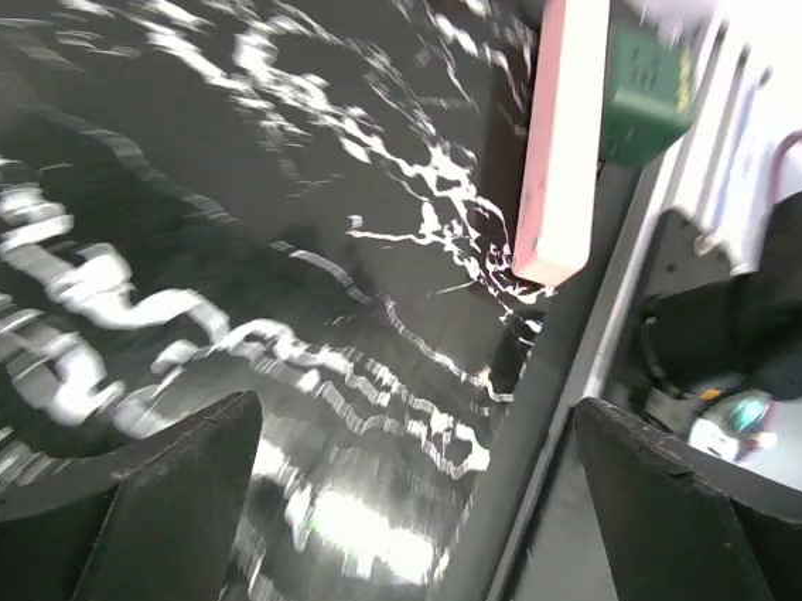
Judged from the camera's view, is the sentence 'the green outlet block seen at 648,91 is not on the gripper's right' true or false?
false
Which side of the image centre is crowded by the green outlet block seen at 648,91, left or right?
right
